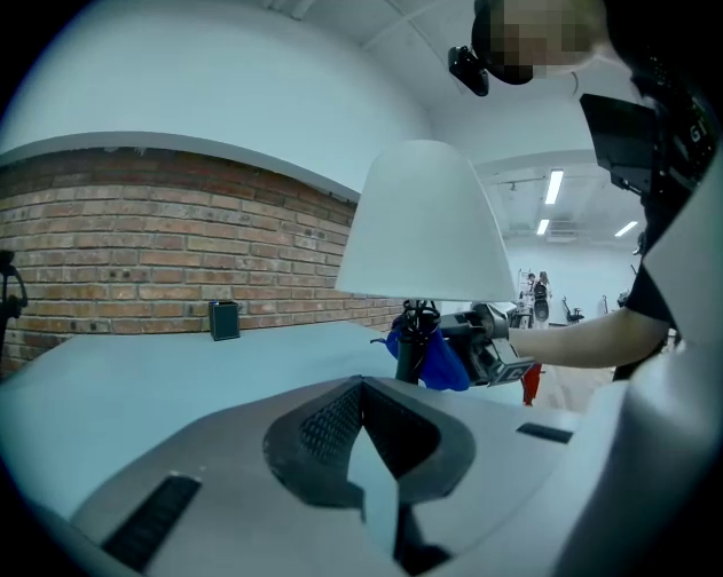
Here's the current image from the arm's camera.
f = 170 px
What's the depth to the surface at (511, 240)? Answer in mm.
4119 mm
Assess if the cloth at (437, 361) is at a larger distance from the camera than the surface at (347, 129). Answer yes or no.
no
Give me the depth of the surface at (488, 250). Answer in mm.
119 mm
ok so the surface at (427, 246) and the surface at (449, 352), which one is further away from the camera in this shot
the surface at (449, 352)
From where the camera stands, is the surface at (232, 336) or the surface at (351, 285) closer?
the surface at (351, 285)
Please give distance of the surface at (488, 250) from the cloth at (437, 361). Answer in mm.
166 mm
